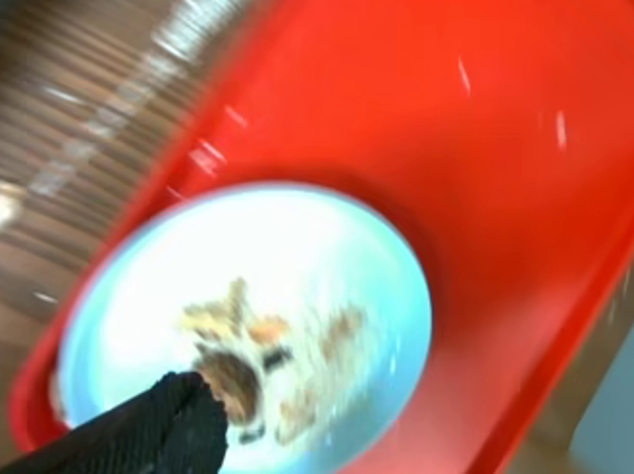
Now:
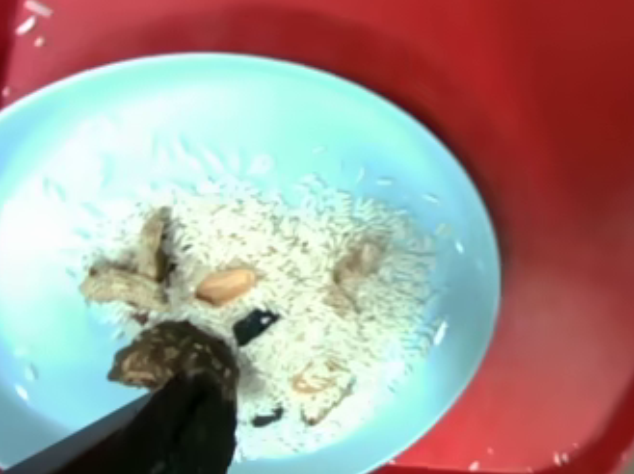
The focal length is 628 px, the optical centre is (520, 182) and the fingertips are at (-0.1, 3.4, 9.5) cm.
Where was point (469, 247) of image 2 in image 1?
[411, 329]
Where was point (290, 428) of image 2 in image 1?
[266, 446]
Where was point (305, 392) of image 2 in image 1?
[286, 417]
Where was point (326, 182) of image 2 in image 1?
[339, 275]
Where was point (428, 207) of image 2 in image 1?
[393, 299]
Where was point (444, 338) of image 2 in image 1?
[379, 394]
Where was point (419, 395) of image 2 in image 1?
[351, 436]
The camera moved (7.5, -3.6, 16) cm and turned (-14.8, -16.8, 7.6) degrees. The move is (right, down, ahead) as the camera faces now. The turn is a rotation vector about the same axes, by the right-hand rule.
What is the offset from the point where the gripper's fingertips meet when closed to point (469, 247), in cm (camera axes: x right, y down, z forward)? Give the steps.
Match in image 1: (411, 329)
Lens distortion: small
With the camera's turn undone = (411, 329) rotated by (14.8, 16.8, -7.6) degrees = (607, 164)
Disparity in x = 607 - 469 = 138 px
Pixels from centre = 607 - 520 = 87 px
Depth = (focal length × move right - pixels from centre × move ahead) / disparity = (628 × 7.5 - 87 × 16) / 138 = (4710 - 1392) / 138 = 3318 / 138 = 24.0 cm
Right of the camera = (x - centre x) × depth / focal length = (469 - 520) × 24.0 / 628 = -1.9 cm
Down from the camera = (y - centre y) × depth / focal length = (247 - 182) × 24.0 / 628 = 2.5 cm
From the fingertips = (right, down, depth) - fingertips = (-1.9, 2.5, 24.0) - (-0.1, 3.4, 9.5) = (-1.8, -0.9, 14.5) cm
Would the fingertips close on that exact spot? no
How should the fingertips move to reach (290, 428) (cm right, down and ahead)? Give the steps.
Match in image 1: (266, 446)
Lens distortion: small
With the camera's turn undone = (266, 446) rotated by (14.8, 16.8, -7.6) degrees = (495, 275)
Disparity in x = 495 - 290 = 205 px
Pixels from centre = 495 - 520 = -25 px
Depth = (focal length × move right - pixels from centre × move ahead) / disparity = (628 × 7.5 - (-25) × 16) / 205 = (4710 - (-400)) / 205 = 5110 / 205 = 24.9 cm
Right of the camera = (x - centre x) × depth / focal length = (290 - 520) × 24.9 / 628 = -9.1 cm
Down from the camera = (y - centre y) × depth / focal length = (428 - 182) × 24.9 / 628 = 9.8 cm
From the fingertips = (right, down, depth) - fingertips = (-9.1, 9.8, 24.9) - (-0.1, 3.4, 9.5) = (-9.0, 6.4, 15.4) cm
Would the fingertips close on that exact spot? no
